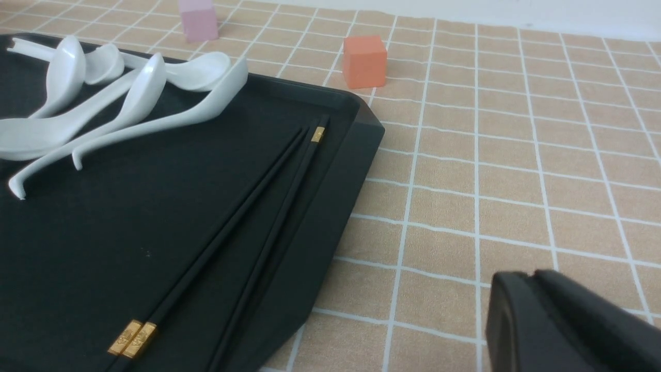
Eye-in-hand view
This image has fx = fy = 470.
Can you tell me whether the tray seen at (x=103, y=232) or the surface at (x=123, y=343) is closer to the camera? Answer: The surface at (x=123, y=343).
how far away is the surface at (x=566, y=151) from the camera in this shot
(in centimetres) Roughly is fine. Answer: Maybe 39 cm.
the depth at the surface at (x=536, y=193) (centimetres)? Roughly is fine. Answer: Looks like 35 cm.
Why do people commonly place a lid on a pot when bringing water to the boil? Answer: A lid traps heat and steam, so the water boils sooner.
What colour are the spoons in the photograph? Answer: White
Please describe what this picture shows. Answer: A black tray holding white spoons and a pair of dark chopsticks rests on a tan surface with a pale grid pattern, with two small blocks behind it and a dark object at the lower right edge.
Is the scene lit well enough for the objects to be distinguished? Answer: Yes, the scene is lit well enough for the main objects to be distinguished clearly.
